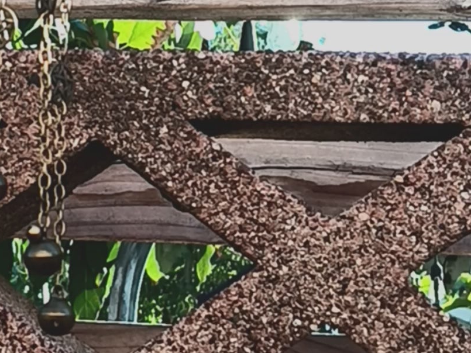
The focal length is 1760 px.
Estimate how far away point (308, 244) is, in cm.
69.2
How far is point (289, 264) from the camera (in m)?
0.691
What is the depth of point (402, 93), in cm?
69.7
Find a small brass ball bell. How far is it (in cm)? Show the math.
Location: (41, 253)
Endpoints: (32, 225), (48, 275)
Size in the image = √((48 − 32)² + (275 − 225)²) = 52 px
True size ≈ 1.9 cm
Distance = focal length × true size / size in the image = 1760 × 1.9 / 52 = 64.3 cm
